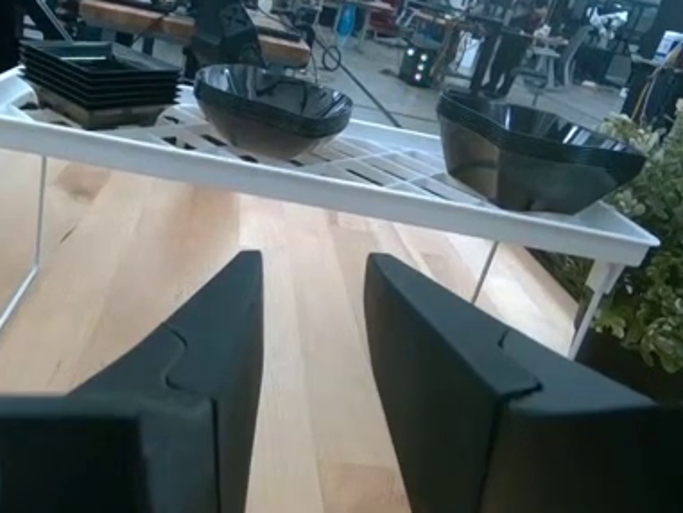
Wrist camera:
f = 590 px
Prompt: Is the deeper dish at pixel x=527, y=151 on the left or right of the gripper as seen in the photo?
[a] right
[b] left
Response: [a] right

Prompt: What's the distance to the deeper dish at pixel x=527, y=151 from the camera position?
[a] 0.285m
[b] 0.139m
Response: [a] 0.285m

